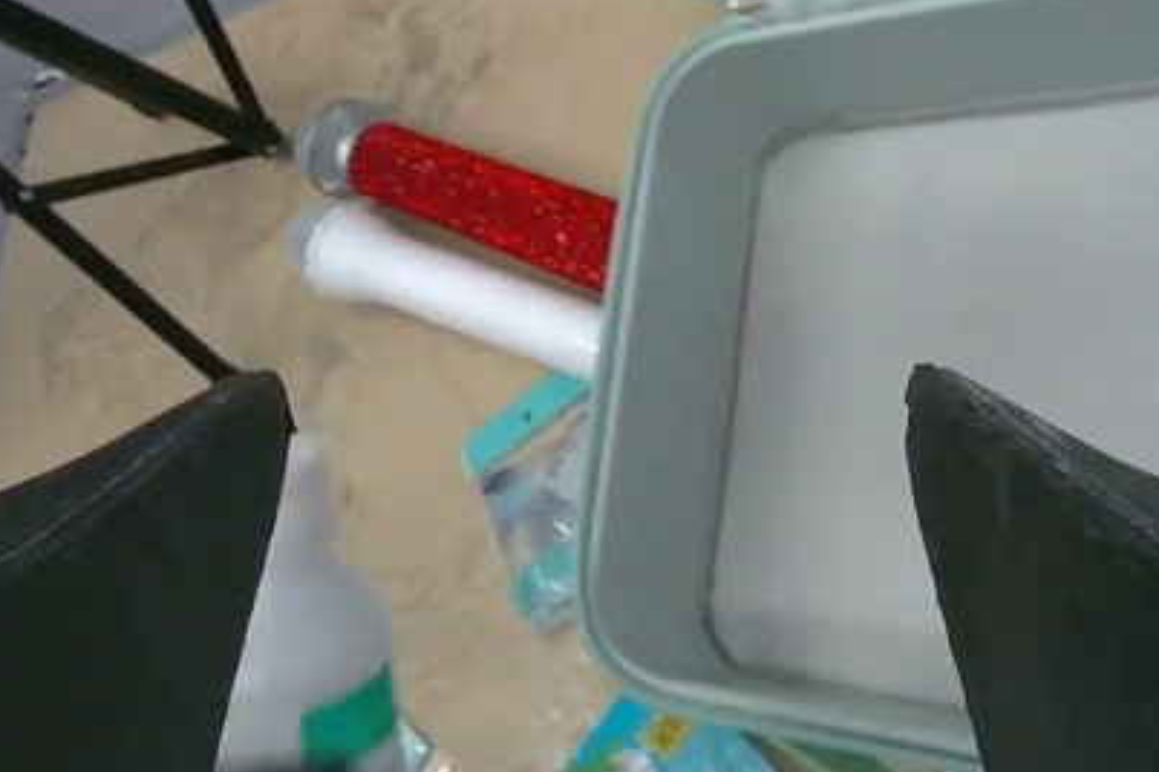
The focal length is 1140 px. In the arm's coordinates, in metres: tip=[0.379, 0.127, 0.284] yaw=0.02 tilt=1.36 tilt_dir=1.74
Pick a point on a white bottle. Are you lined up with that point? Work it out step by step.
White bottle: pixel (309, 695)
Going straight down, the gripper lands at: (1091, 616)
Error right in the image ≈ -0.095 m
Error up in the image ≈ -0.031 m
Image right, in the arm's axes = (cos(yaw), sin(yaw)) = (cos(0.02), sin(0.02)) = (1.000, 0.020)
Image up, in the arm's axes = (-sin(yaw), cos(yaw)) = (-0.020, 1.000)
Move = error right × image right + error up × image up = -0.095 × (1.000, 0.020) + (-0.031) × (-0.020, 1.000) = (-0.094, -0.033) m
New position = tip + move = (0.379, 0.127) + (-0.094, -0.033) = (0.285, 0.094) m
Distance to move = √((-0.094)² + (-0.033)²) = 0.100 m
Lined up (within 0.02 m)? 0.100 ≥ 0.02, so no
